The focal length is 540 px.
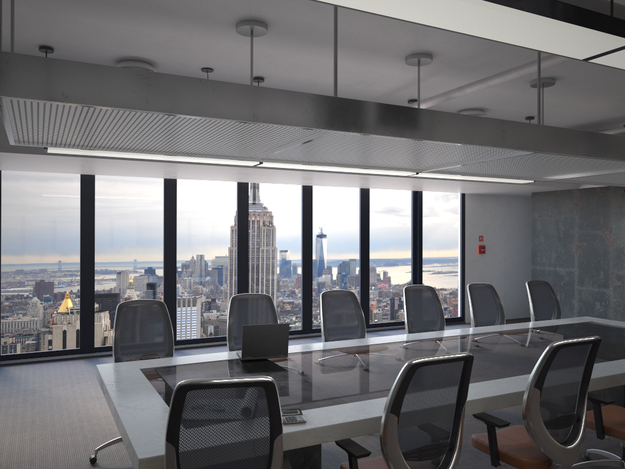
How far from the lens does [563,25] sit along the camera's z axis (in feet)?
6.30

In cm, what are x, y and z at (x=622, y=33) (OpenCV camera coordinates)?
(119, -77, 207)

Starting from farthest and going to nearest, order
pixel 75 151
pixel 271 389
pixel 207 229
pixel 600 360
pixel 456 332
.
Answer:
pixel 207 229, pixel 456 332, pixel 75 151, pixel 600 360, pixel 271 389

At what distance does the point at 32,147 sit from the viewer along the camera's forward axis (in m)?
5.57

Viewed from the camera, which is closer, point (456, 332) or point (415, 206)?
point (456, 332)

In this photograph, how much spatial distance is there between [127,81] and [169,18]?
1.83 meters

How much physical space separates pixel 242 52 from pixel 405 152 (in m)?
1.91

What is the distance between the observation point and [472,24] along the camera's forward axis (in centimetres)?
189

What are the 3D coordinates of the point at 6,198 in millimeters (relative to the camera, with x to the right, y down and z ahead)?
(-4050, -481, 7162)

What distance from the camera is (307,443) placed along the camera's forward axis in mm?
2687

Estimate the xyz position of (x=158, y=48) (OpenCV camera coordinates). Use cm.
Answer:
(-135, -163, 475)

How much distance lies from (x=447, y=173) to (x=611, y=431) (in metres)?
2.53

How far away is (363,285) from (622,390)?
5.19 meters

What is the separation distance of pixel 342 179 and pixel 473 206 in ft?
13.0

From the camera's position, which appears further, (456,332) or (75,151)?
(456,332)

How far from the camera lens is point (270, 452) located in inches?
89.0

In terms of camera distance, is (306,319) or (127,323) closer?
(127,323)

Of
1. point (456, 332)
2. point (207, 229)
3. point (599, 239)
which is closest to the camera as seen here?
point (456, 332)

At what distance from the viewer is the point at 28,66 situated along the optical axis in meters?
2.33

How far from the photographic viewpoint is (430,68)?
5.29 metres

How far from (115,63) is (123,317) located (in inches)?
96.7

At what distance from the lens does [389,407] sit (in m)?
2.52

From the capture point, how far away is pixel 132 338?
4.40 m
